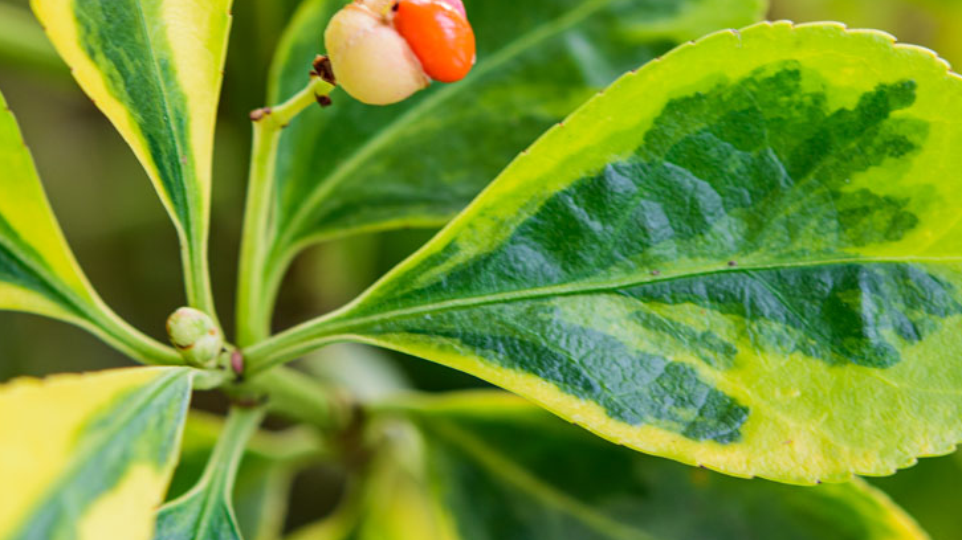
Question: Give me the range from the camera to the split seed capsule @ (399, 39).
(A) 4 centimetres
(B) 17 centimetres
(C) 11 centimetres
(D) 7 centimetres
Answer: C

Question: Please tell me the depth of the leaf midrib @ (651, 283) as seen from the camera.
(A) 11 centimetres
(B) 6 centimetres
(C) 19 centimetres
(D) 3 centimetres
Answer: A

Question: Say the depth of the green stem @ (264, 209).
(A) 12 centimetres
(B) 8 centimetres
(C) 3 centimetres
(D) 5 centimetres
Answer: A

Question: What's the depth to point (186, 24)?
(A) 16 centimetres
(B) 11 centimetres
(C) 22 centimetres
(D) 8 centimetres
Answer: B

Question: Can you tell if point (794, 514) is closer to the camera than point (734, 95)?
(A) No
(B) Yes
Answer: A

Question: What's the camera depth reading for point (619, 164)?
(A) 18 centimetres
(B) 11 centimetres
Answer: B

